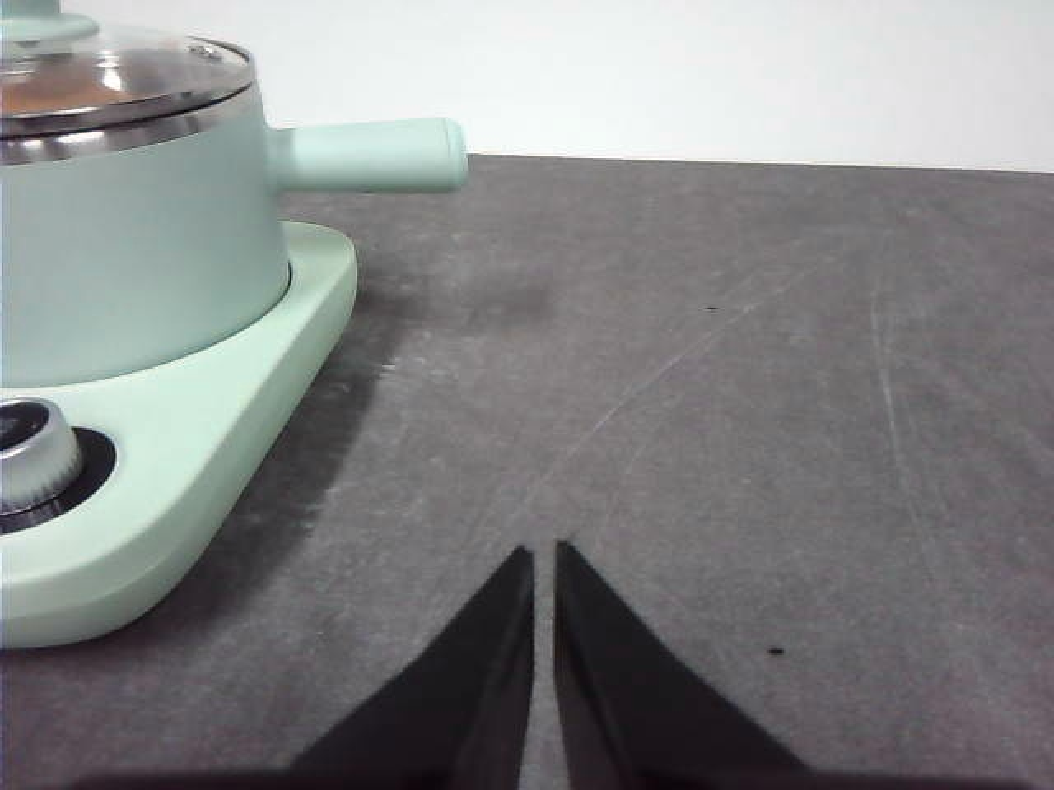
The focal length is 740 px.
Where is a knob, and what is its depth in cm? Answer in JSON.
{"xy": [41, 460], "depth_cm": 21.6}
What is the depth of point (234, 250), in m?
0.291
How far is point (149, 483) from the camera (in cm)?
22.8
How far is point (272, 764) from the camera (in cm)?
21.1
